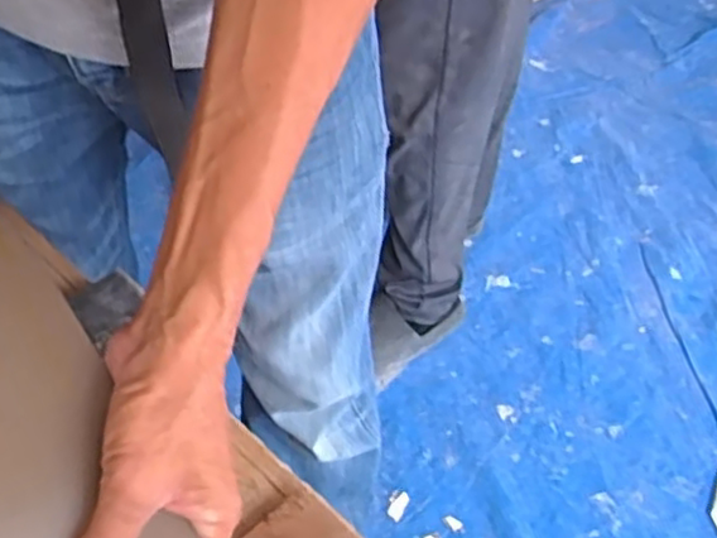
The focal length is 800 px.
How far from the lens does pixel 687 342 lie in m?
1.358

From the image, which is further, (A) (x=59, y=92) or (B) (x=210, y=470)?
(A) (x=59, y=92)

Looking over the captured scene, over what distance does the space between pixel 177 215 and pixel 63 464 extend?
0.383 ft

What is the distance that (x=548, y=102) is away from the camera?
1.803 meters

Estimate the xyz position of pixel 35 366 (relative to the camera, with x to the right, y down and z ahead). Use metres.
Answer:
(-0.143, 0.043, 0.344)

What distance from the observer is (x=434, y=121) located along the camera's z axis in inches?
41.47

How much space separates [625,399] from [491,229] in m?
0.404

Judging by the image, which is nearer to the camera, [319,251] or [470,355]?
[319,251]

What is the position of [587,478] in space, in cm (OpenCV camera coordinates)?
(33.3, 30.6, 117.6)

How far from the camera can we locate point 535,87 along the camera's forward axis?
5.985 feet

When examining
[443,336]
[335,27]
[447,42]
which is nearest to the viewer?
[335,27]

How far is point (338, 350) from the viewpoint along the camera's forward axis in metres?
0.661

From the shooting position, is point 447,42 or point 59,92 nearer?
point 59,92

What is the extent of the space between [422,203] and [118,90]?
0.690 m

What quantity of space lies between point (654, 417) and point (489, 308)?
0.311 meters

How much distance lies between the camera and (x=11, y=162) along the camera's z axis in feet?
1.807

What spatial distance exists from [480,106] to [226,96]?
758 millimetres

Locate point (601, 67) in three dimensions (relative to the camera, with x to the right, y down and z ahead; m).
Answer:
(0.555, -0.460, 1.918)

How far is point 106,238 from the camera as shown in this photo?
660mm

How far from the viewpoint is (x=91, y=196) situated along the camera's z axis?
2.042 feet

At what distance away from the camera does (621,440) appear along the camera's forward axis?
1.225m

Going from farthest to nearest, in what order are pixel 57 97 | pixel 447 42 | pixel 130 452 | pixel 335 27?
1. pixel 447 42
2. pixel 57 97
3. pixel 335 27
4. pixel 130 452

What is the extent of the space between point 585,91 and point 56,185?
4.863 ft
